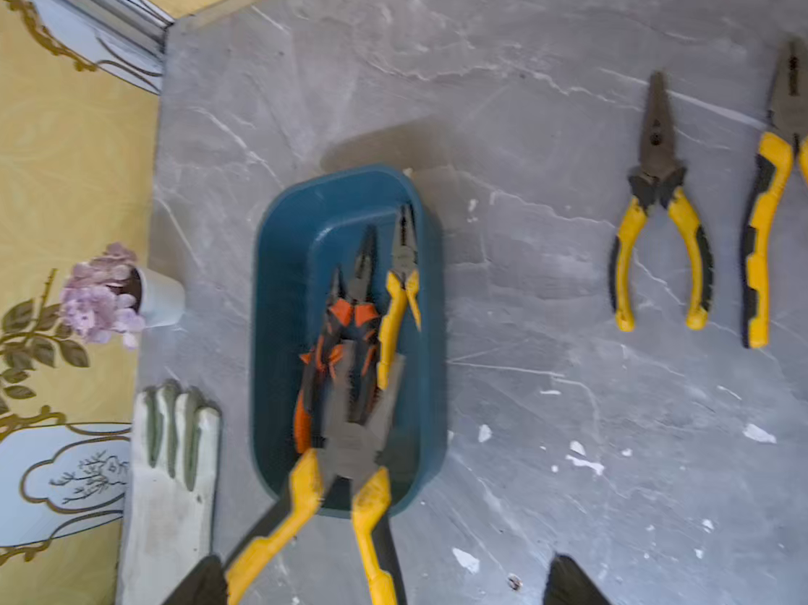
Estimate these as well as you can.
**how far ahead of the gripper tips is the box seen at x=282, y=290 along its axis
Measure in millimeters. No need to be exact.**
338 millimetres

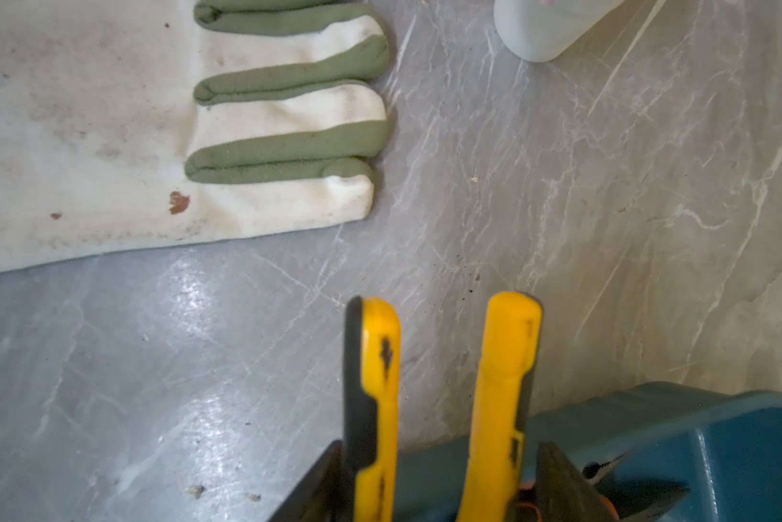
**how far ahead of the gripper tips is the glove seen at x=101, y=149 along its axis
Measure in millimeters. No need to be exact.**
86 millimetres

